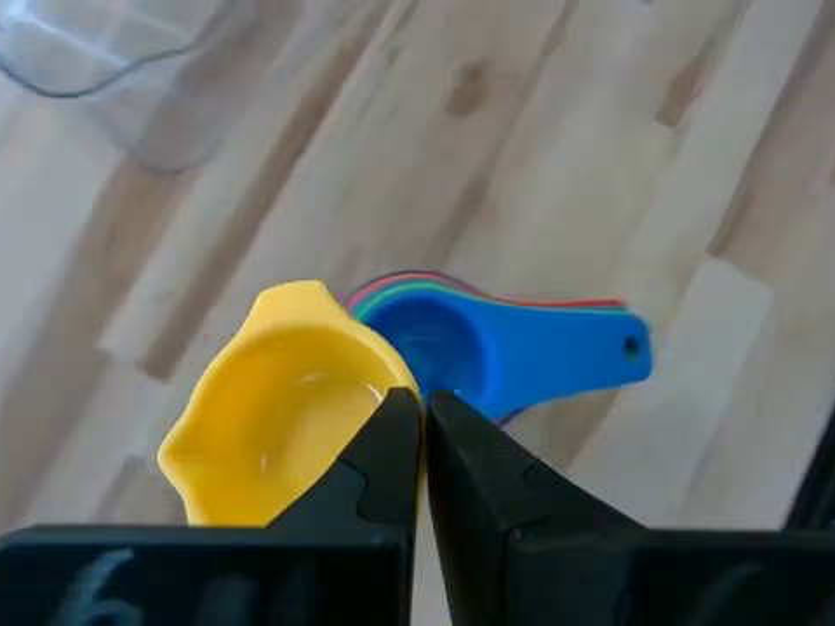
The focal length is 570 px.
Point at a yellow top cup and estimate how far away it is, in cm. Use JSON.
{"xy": [303, 372], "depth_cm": 12.8}
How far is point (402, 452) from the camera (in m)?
0.08
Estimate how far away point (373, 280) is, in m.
0.30
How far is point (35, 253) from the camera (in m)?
0.31
